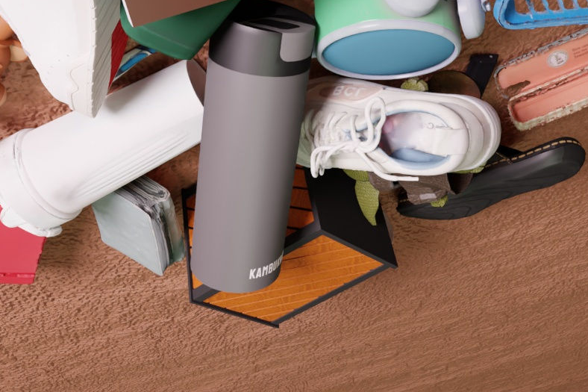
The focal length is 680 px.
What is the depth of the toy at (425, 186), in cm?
67.8
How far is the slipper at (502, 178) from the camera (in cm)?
82.3
